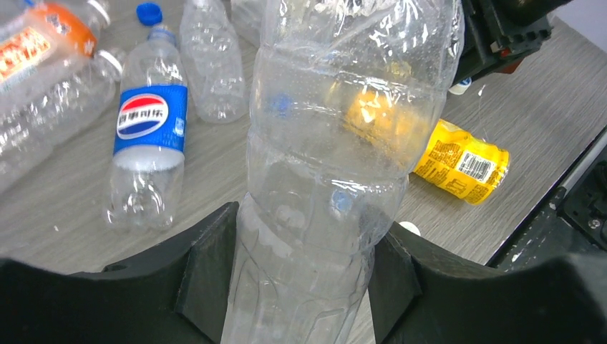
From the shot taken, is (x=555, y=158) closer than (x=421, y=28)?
No

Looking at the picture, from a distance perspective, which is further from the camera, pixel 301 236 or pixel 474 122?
pixel 474 122

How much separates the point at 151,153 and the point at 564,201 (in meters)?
0.468

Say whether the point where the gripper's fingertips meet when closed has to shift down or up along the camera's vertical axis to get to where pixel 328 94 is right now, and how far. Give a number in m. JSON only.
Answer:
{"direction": "up", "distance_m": 0.038}

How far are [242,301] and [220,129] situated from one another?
0.270m

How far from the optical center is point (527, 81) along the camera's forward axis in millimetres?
468

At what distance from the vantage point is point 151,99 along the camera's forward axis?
30.0cm

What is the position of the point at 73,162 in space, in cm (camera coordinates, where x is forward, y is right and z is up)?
(31.0, -23.3, 1.1)

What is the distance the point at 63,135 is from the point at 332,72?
1.063 ft

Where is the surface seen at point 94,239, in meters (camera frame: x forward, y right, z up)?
(0.284, -0.194, -0.061)

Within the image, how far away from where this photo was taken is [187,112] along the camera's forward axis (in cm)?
35.5

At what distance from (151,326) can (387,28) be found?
0.087 metres

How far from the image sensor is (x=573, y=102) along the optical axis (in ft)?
1.518

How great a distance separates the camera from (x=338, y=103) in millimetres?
78

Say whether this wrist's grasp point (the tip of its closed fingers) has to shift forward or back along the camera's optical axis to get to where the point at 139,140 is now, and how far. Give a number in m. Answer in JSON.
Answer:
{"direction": "forward", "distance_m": 0.126}

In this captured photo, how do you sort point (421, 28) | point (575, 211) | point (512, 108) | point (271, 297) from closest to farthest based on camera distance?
point (421, 28), point (271, 297), point (575, 211), point (512, 108)

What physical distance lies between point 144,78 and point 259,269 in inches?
11.38

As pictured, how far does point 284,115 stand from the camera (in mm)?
84

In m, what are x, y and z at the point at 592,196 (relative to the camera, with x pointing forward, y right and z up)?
(0.379, 0.357, -0.030)

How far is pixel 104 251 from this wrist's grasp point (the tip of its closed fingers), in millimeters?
228

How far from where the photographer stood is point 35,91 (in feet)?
0.947

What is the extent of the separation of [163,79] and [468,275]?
328mm

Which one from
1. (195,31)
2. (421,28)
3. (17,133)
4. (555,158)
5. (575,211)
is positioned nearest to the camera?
(421,28)

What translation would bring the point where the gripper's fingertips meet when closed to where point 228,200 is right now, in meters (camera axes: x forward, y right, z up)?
(0.169, -0.074, -0.010)

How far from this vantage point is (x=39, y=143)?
0.280m

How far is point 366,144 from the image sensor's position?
0.080 meters

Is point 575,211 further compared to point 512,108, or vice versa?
point 512,108
